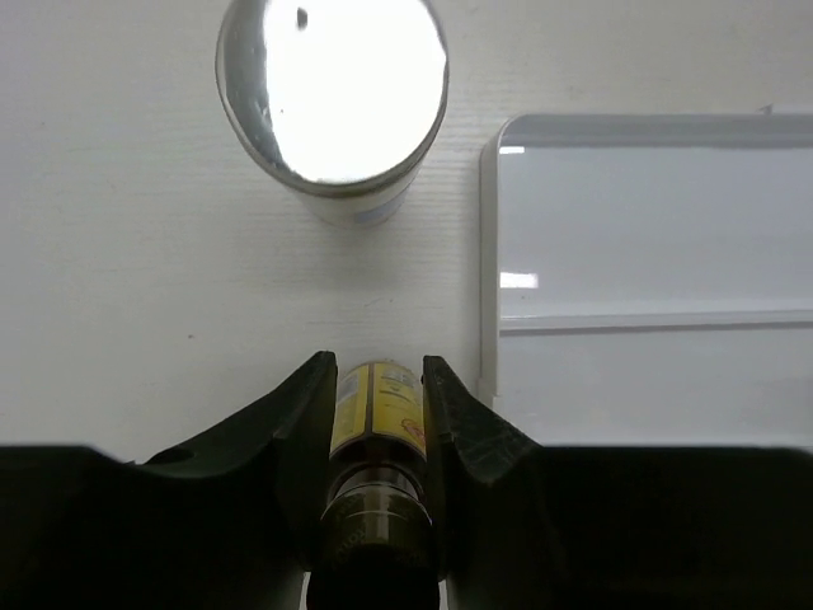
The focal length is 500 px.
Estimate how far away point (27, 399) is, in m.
0.268
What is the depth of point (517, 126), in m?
0.264
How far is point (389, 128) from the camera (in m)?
0.121
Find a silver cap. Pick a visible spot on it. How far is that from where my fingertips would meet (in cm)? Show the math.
Where the fingertips would meet: pixel (378, 366), depth: about 14.9 cm
Silver cap: pixel (334, 85), depth: about 11.9 cm
Ahead = object depth - fingertip depth = 11.9 - 14.9 = -3.0 cm
Right of the fingertips: about -1.0 cm
Down from the fingertips: about -7.0 cm
Distance = sqrt(ahead^2 + right^2 + down^2) = sqrt((-3.0)^2 + (-1.0)^2 + (-7.0)^2) = 7.7 cm
